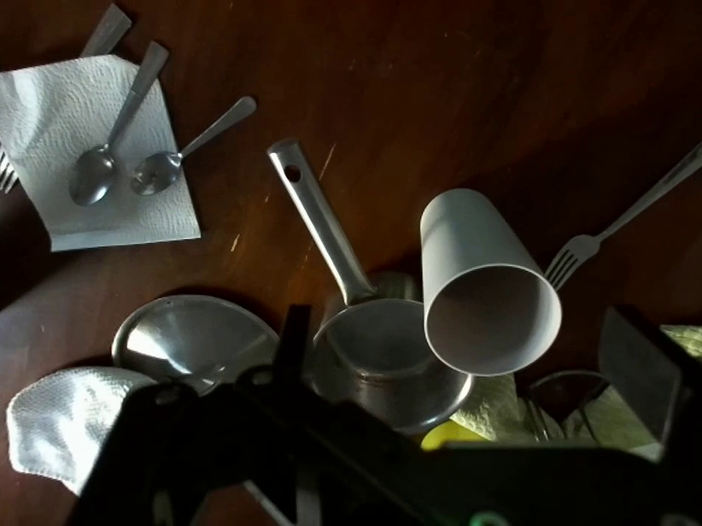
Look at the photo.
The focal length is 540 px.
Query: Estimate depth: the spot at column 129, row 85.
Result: Around 44.9 cm
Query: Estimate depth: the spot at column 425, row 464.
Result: Around 8.3 cm
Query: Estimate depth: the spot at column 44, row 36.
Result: Around 43.9 cm
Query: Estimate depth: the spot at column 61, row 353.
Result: Around 58.6 cm
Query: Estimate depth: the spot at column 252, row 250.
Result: Around 52.1 cm
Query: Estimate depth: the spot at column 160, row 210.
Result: Around 50.1 cm
